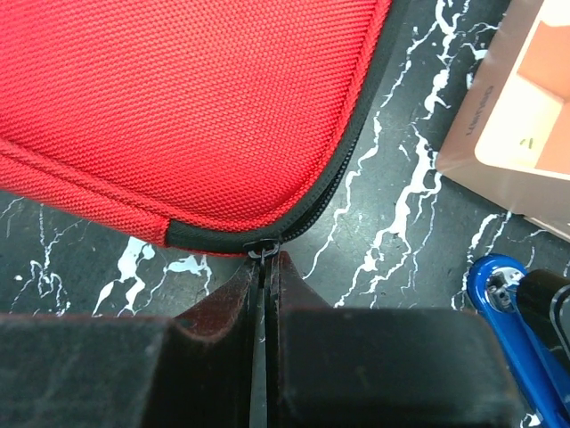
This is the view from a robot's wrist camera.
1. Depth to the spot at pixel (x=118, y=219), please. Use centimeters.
About 12.2 cm from the camera.
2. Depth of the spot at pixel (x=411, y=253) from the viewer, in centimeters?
The camera is 21.8 cm from the spot at pixel (x=411, y=253).
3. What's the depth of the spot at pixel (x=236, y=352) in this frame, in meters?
Maybe 0.070 m.
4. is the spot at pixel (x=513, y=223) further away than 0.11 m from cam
Yes
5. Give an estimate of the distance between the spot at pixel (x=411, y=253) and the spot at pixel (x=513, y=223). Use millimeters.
71 mm or so.
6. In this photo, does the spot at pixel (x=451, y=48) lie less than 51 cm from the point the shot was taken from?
Yes
